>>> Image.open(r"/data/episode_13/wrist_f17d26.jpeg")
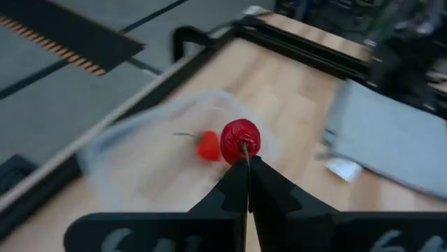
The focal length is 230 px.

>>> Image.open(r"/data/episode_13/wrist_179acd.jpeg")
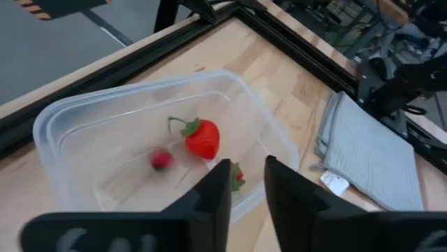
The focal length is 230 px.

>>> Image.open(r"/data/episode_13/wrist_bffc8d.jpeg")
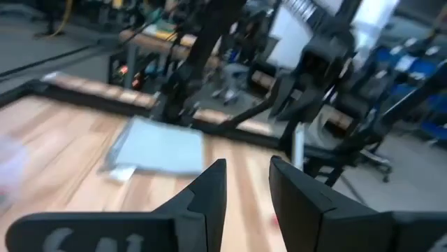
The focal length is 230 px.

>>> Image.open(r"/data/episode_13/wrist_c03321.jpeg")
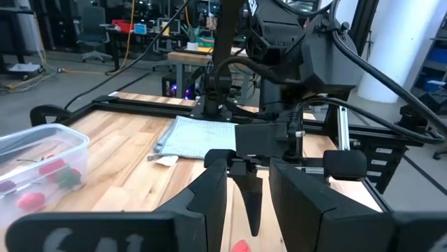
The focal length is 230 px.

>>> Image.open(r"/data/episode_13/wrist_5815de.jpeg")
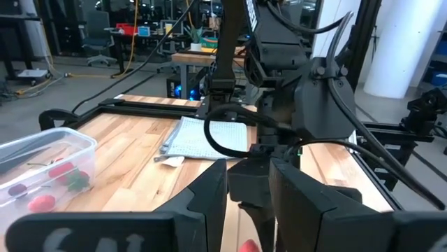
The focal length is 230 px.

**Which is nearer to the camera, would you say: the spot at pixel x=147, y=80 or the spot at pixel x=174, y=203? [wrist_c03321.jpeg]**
The spot at pixel x=174, y=203.

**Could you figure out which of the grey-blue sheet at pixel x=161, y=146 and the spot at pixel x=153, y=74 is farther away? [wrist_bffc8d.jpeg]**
The spot at pixel x=153, y=74.

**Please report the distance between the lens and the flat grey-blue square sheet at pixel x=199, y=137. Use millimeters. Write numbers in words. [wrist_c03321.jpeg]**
Six hundred millimetres.

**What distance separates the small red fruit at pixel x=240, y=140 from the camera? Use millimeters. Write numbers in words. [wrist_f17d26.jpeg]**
One hundred sixteen millimetres.

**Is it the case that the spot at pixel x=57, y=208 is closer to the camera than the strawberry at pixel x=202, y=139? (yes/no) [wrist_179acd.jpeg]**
Yes.

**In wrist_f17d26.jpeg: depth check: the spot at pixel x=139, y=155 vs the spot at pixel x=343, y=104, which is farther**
The spot at pixel x=343, y=104.

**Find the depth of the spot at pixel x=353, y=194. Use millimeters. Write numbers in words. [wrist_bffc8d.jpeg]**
Two thousand four hundred twenty-six millimetres.

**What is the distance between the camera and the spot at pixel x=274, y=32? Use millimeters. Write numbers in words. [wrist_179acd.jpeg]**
Four hundred sixty-four millimetres.

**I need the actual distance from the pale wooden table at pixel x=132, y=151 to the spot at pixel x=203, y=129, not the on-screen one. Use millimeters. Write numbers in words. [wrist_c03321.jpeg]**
One hundred ninety-six millimetres.

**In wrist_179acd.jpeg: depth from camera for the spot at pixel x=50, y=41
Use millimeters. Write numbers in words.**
One thousand two hundred fourteen millimetres.

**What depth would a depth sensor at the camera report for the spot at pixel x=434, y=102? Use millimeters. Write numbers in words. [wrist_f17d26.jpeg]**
Four hundred twenty-three millimetres.

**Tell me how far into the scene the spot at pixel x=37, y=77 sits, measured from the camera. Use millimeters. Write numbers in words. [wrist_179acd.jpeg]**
One thousand eighty-four millimetres.

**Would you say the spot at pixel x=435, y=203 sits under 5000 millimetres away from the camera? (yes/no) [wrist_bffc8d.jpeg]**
Yes.

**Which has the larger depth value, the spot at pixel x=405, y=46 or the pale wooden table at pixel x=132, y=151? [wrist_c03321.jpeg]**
The spot at pixel x=405, y=46.

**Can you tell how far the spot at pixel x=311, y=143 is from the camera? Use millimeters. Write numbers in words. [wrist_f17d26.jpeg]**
Three hundred fifty-five millimetres.

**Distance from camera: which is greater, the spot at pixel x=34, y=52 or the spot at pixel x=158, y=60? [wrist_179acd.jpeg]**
The spot at pixel x=34, y=52.

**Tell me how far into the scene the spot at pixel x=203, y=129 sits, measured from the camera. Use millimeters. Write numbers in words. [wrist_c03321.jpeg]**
Six hundred thirty-seven millimetres.

